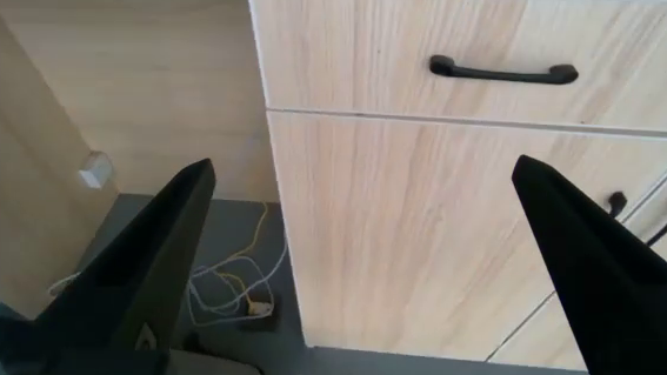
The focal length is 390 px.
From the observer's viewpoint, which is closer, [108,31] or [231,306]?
[108,31]

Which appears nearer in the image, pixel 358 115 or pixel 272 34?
pixel 272 34

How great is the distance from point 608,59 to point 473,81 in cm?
11.8

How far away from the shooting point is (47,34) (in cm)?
94.2

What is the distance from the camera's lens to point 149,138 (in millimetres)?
1236

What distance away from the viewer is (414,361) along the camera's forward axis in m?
1.10

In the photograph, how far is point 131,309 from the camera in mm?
70

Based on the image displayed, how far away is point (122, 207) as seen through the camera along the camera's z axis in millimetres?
1362

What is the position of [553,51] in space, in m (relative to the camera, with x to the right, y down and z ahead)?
(0.195, -0.121, 0.336)

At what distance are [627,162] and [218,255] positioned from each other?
110.0cm

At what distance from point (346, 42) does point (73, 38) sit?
0.92 metres

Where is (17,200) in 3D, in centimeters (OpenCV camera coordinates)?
(-84.3, 3.5, 103.3)

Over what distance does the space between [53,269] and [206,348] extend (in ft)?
1.75

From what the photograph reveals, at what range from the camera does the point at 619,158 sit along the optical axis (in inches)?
17.85

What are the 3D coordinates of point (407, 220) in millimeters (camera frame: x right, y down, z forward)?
(115, 51, 591)

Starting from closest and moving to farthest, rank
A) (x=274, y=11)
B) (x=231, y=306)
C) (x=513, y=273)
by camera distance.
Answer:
(x=274, y=11) → (x=513, y=273) → (x=231, y=306)

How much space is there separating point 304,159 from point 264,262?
822mm

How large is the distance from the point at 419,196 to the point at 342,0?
303 mm

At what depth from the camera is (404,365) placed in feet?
3.56

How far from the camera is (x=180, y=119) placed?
1157 mm

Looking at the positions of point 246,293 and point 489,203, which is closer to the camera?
point 489,203

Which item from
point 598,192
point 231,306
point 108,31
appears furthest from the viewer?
point 231,306

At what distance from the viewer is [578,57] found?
34.1 centimetres
